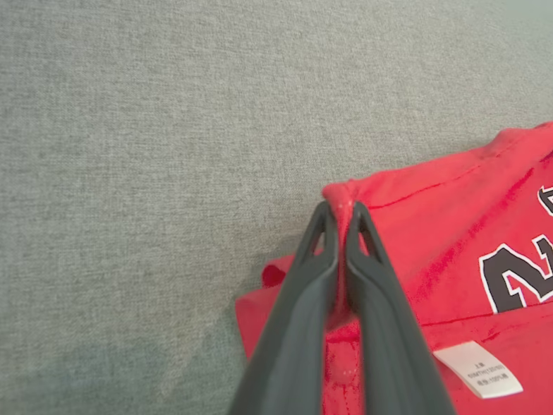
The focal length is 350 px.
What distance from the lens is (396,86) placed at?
0.226 metres

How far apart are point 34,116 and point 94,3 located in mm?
71

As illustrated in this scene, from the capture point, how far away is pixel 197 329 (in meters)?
0.148

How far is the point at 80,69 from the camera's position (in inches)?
6.56

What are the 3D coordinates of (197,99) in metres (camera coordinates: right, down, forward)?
(-0.039, -0.055, 0.178)

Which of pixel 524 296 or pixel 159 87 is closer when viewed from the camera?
pixel 159 87

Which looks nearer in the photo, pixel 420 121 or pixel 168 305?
pixel 168 305

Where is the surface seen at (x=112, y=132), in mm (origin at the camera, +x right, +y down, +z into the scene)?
(-72, -33, 162)

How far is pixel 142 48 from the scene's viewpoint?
180 millimetres

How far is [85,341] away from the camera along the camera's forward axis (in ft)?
0.448

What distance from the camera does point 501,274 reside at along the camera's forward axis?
20.3 cm

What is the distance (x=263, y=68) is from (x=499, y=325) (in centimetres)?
20.5

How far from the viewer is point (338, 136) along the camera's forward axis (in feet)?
0.644

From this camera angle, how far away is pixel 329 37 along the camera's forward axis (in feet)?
0.732

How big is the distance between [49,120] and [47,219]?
1.70 inches

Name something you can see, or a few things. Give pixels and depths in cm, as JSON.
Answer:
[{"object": "garment", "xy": [510, 262], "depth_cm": 20.8}]

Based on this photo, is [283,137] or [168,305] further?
[283,137]

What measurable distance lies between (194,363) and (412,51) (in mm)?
248
